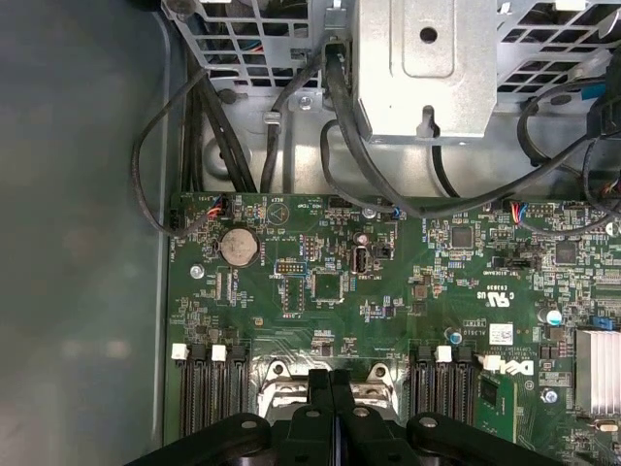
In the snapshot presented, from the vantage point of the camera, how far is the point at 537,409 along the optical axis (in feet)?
0.684

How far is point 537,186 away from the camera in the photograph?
0.734 feet

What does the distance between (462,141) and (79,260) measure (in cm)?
14.2

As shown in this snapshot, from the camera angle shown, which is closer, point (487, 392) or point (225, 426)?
point (225, 426)

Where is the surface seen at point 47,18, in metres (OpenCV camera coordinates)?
(-0.077, -0.064, 0.112)

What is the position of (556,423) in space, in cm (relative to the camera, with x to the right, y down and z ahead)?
(13.6, 10.2, 20.8)

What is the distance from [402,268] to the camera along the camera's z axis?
212mm

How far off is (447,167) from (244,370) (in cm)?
16.4

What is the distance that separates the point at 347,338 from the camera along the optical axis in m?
0.211

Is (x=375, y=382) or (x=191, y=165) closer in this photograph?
(x=375, y=382)

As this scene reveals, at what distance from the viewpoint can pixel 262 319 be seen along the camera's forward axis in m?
0.212

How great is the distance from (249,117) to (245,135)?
11 mm

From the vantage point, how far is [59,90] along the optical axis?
0.118 meters

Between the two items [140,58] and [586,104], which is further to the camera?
[586,104]

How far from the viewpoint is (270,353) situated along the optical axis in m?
0.211

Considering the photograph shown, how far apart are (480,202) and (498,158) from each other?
43 millimetres

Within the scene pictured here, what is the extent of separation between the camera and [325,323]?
211 mm
